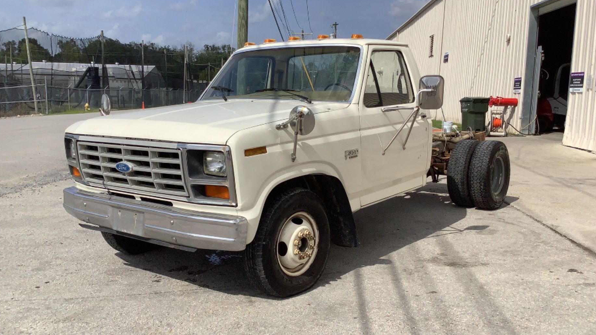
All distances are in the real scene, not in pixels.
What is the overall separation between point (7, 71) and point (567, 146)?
1108 inches

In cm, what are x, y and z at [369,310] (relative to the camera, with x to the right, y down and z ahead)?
(52, 103, 396)

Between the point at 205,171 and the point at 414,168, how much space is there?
8.73 feet

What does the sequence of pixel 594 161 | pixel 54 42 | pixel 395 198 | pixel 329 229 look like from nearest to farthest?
pixel 329 229
pixel 395 198
pixel 594 161
pixel 54 42

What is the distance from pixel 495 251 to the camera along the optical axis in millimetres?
5324

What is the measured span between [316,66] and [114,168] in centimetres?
206

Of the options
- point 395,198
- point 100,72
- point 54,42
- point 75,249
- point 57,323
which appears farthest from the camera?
point 100,72

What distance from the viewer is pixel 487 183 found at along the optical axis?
6669mm

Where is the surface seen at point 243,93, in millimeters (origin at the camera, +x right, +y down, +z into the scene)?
(-540, -734, 5448)

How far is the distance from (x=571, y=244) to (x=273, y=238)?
11.0 feet

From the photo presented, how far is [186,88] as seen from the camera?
38.7m

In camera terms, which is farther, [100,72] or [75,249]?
[100,72]

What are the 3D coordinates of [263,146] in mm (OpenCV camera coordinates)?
(-242, -149, 3830)

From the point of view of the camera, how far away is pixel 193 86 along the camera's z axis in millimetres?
40358

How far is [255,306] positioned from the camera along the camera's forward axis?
4.07 m

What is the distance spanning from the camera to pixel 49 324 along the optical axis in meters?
3.78

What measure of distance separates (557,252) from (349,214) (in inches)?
86.0

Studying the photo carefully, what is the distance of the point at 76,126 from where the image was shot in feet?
15.0

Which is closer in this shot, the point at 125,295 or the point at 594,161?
the point at 125,295

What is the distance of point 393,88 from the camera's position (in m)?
5.40

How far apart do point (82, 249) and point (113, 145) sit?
183 cm

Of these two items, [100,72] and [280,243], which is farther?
[100,72]

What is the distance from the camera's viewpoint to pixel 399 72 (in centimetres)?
555
